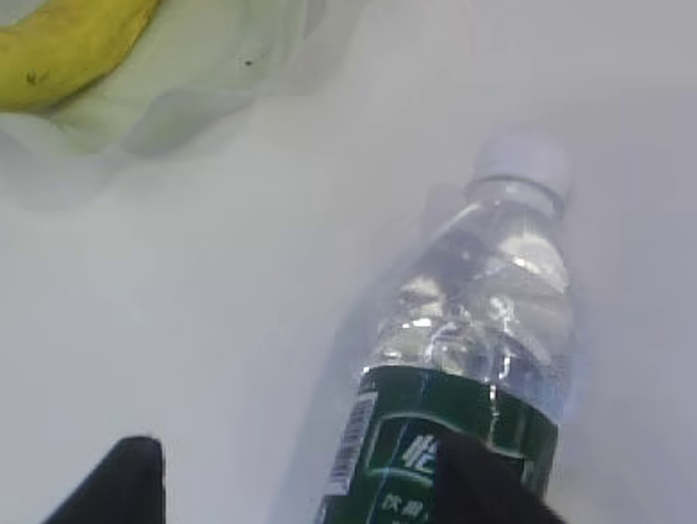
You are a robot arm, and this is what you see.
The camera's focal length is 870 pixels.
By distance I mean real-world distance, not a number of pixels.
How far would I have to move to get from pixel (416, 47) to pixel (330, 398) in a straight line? 0.159 m
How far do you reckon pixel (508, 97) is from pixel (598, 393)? 0.126 m
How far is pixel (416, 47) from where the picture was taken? 0.378 m
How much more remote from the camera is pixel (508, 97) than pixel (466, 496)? 0.259 m
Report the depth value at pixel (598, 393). 0.299 m
